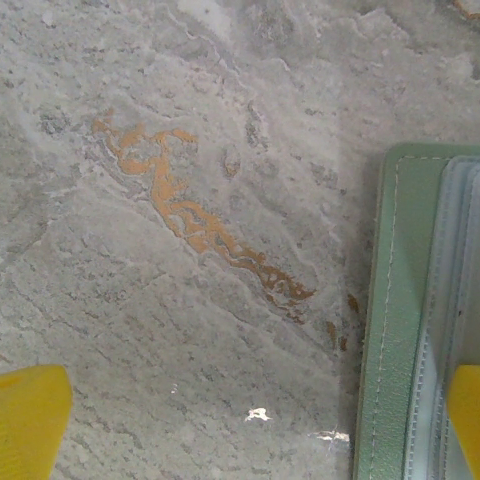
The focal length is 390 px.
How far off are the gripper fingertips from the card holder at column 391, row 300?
4 centimeters

